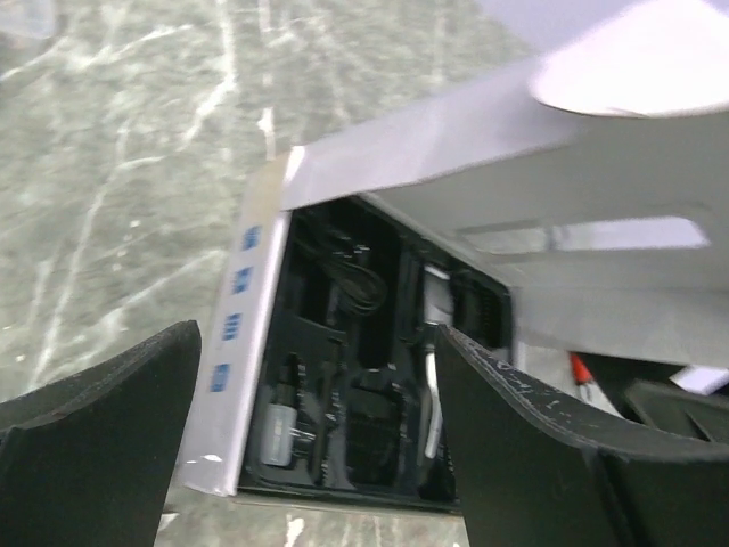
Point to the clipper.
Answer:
(433, 376)

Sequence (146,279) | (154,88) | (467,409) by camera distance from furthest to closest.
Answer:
1. (154,88)
2. (146,279)
3. (467,409)

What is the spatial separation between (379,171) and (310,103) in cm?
20.7

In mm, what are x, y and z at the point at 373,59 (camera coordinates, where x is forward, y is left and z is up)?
(485, -8, 210)

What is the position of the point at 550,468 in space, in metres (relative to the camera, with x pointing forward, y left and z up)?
(0.071, -0.026, -0.028)

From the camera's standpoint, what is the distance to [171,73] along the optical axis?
32.2 cm

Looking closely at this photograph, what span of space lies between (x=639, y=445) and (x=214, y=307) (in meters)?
0.278

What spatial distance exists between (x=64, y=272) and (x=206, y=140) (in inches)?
5.15

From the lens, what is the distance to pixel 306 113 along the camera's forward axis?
1.328 ft

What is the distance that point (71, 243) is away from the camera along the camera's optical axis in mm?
257

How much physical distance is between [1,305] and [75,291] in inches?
1.36

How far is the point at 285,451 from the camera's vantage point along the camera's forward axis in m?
0.263

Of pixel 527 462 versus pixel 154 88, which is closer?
pixel 527 462

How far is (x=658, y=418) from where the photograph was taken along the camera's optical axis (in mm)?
320

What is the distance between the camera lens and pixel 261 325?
10.28 inches

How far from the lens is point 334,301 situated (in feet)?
1.034

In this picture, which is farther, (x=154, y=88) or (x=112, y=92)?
(x=154, y=88)

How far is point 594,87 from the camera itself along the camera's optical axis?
0.514ft
